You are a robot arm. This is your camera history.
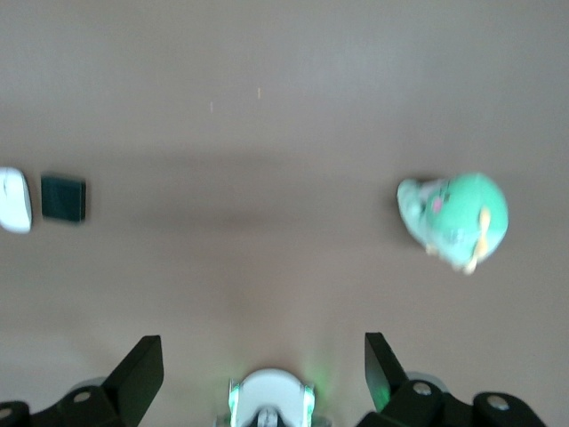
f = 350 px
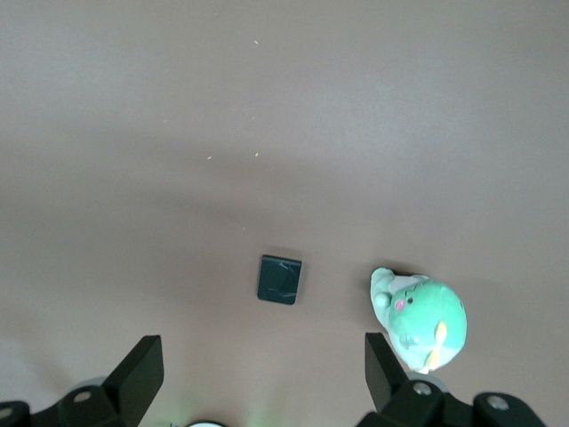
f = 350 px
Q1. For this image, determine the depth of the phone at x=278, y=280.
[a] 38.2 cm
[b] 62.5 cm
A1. b

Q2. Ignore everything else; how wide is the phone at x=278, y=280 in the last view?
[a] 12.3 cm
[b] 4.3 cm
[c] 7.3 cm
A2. c

